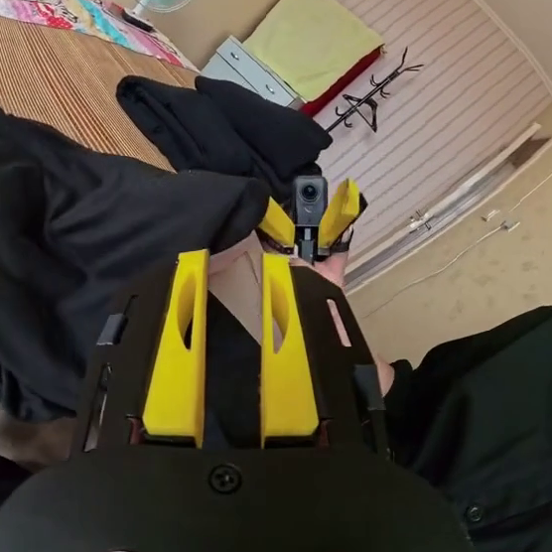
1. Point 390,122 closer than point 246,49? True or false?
False.
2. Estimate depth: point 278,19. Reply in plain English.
The estimated depth of point 278,19 from the camera is 1.95m.
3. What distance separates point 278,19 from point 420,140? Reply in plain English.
distance from point 278,19 to point 420,140 is roughly 1.77m
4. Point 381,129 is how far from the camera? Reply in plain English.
From the viewpoint of this photo, point 381,129 is 2.41m away.
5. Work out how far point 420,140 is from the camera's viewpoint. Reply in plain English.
Point 420,140 sits 2.34m from the camera.
